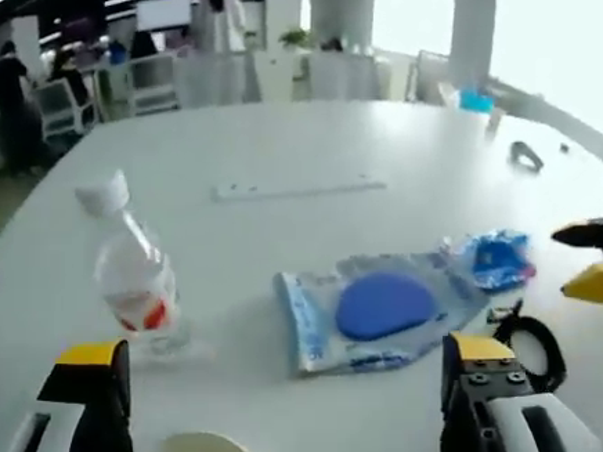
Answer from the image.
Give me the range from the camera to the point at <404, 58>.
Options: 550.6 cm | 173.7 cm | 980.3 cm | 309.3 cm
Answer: 309.3 cm
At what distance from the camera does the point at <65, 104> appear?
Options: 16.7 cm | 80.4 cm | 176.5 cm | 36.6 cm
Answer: 176.5 cm
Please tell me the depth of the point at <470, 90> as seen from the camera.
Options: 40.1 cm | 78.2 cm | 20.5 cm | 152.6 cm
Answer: 152.6 cm
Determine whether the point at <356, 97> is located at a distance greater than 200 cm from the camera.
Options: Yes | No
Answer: No
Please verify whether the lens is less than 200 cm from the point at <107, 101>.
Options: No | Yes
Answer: No
